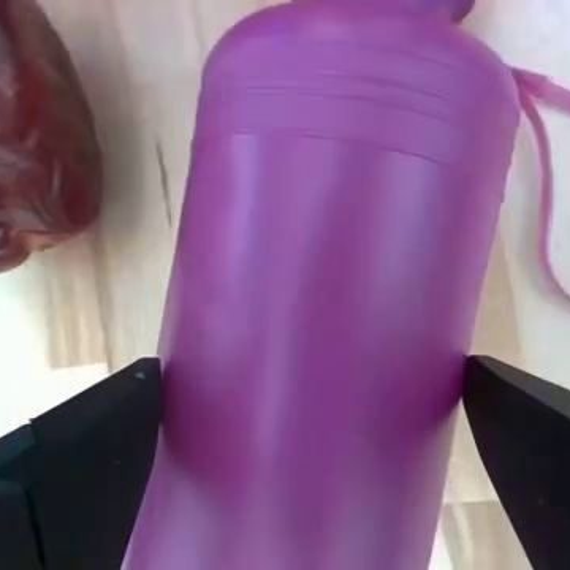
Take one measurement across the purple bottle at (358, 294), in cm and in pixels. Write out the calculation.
True span ≈ 6.1 cm
Endpoints: (173, 264), (475, 313)
Span in pixels = √((475 - 173)² + (313 - 264)²) = 306 px
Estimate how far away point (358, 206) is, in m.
0.088
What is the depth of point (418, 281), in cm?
9.1
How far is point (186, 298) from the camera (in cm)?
10.0
